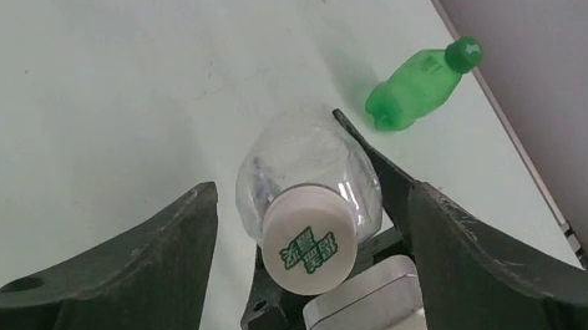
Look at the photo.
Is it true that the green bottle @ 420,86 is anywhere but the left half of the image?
yes
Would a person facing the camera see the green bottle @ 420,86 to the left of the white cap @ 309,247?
yes
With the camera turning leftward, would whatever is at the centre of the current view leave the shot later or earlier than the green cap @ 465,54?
later
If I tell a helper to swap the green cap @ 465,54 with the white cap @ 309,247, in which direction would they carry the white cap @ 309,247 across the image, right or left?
right
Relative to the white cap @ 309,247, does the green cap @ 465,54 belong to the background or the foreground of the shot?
the background
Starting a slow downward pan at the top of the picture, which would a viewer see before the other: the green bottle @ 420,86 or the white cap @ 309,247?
the green bottle
